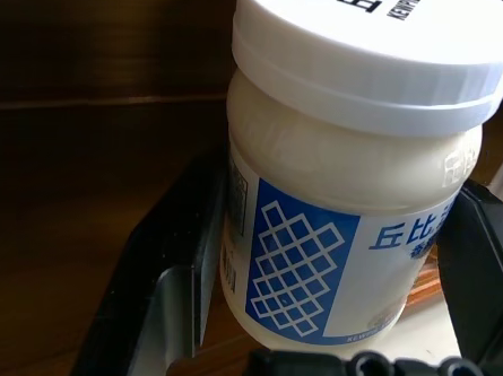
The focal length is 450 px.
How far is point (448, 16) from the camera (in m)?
0.073
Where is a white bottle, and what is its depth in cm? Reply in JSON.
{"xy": [376, 61], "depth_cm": 5.8}
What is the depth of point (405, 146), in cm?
6.8
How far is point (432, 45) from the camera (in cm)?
6.2
